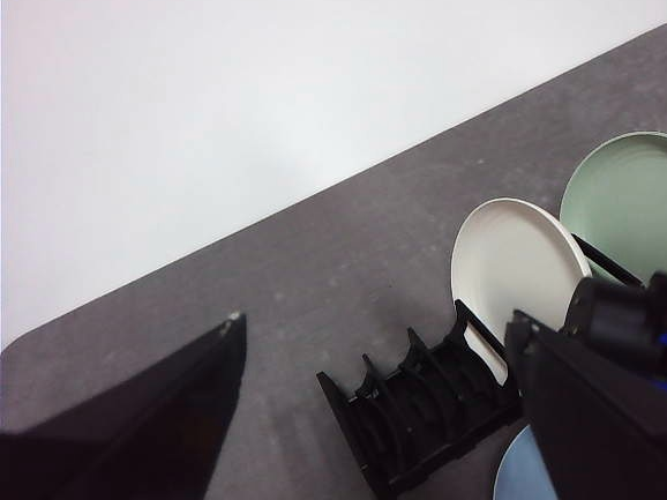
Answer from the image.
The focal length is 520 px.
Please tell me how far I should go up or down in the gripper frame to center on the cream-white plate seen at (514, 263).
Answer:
Down by 158 millimeters.
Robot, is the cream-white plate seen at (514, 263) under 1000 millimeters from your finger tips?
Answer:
Yes.
